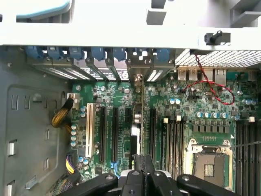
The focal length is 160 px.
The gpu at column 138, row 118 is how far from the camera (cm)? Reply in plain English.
About 21.3 centimetres from the camera.

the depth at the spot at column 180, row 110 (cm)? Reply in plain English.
The depth is 26.9 centimetres.

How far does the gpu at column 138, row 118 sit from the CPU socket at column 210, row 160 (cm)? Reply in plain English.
Approximately 15.2 centimetres.

